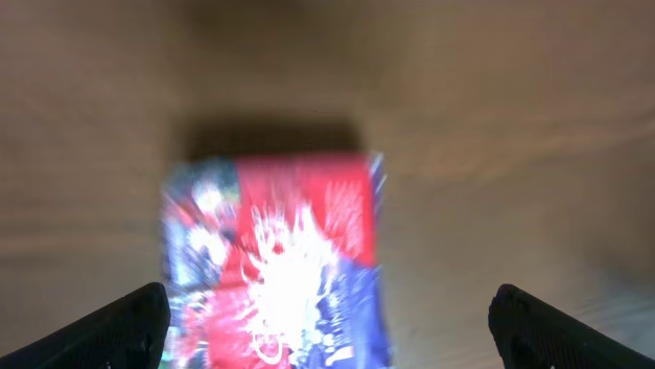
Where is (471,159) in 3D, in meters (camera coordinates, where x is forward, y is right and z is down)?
(0.268, 0.114, -0.020)

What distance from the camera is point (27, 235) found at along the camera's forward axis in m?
0.208

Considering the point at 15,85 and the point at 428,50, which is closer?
the point at 15,85

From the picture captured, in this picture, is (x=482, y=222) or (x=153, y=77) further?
(x=482, y=222)

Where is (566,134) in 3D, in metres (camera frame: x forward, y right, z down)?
(0.285, 0.203, -0.042)

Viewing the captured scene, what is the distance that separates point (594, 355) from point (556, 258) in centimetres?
28.0

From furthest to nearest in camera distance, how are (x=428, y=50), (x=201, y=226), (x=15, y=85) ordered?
1. (x=428, y=50)
2. (x=15, y=85)
3. (x=201, y=226)

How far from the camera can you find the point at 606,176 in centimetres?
29.7

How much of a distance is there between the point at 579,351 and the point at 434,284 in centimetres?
21.5

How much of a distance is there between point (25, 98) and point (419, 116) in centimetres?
25.6

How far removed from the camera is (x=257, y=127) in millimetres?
232

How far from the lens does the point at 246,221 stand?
17.7 centimetres

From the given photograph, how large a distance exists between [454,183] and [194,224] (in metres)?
0.194

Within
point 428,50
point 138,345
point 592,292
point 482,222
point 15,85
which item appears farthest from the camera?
point 592,292

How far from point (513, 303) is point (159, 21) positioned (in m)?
0.240

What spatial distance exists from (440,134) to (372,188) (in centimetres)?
9.5

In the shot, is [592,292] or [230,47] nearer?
[230,47]

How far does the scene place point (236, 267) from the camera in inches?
6.86

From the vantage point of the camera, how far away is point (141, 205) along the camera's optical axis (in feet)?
0.723

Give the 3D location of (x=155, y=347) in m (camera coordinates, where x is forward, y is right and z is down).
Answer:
(0.094, -0.048, 0.046)

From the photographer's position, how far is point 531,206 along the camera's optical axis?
283 millimetres

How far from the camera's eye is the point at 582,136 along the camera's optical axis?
0.945 ft

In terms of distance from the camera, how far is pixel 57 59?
20.3 centimetres
